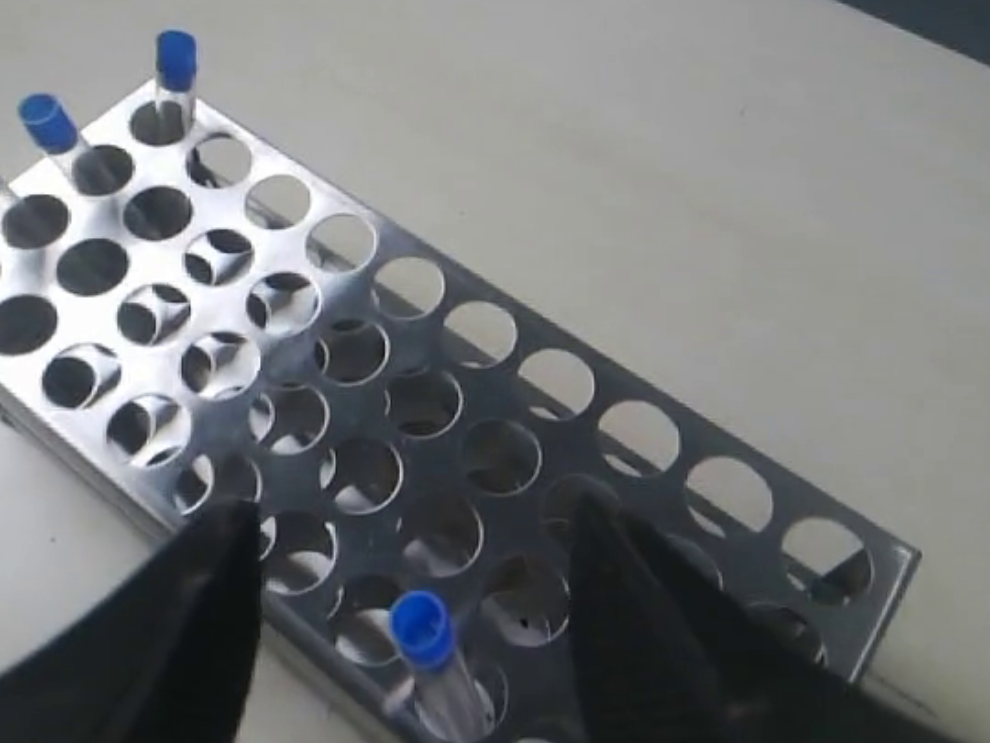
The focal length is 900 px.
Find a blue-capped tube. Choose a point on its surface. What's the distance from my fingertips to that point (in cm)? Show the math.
Where the fingertips would meet: pixel (419, 558), depth ≈ 12.0 cm
Blue-capped tube: pixel (455, 709), depth ≈ 19.5 cm
Forward = object depth − fingertip depth = 19.5 − 12.0 = 7.5 cm
Right of the fingertips ≈ 0.8 cm
Down from the fingertips ≈ 5.2 cm
Distance = √(forward² + right² + down²) = √(7.5² + 0.8² + 5.2²) = 9.2 cm
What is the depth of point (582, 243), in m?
0.381
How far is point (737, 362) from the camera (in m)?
0.349
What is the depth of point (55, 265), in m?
0.266
